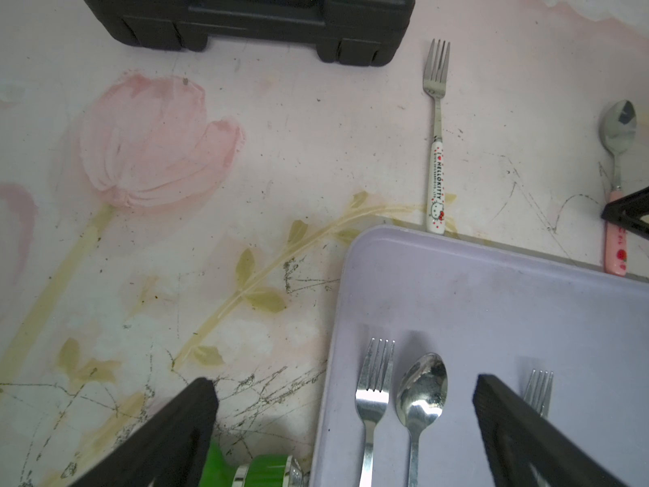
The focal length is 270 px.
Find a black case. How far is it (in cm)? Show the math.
Pixel: (354, 31)
Opposite edges: (109, 33), (404, 33)
Size in the image = 404 - 109 = 295 px
True size ~ 22.5 cm
Depth = focal length * true size / size in the image = 270 * 22.5 / 295 = 20.6 cm
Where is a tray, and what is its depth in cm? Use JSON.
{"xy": [638, 345], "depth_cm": 24.2}
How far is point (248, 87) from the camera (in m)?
0.234
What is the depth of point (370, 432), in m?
0.188
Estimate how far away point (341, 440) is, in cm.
18.5
